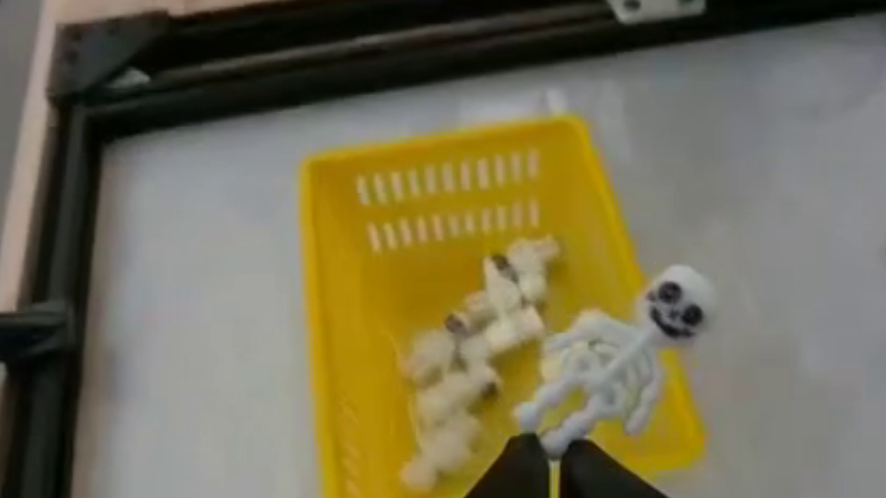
Which sits closer to the camera, the yellow basket or the small white skeleton at (601, 353), in this frame?
(a) the yellow basket
(b) the small white skeleton
(b)
Give the 3D distance separating the yellow basket at (421, 202) and the black-eyed skull at (678, 299).
(a) 8 inches
(b) 5 inches
(a)
What's the distance from my viewpoint to the black-eyed skull?
(a) 4 inches
(b) 7 inches
(a)
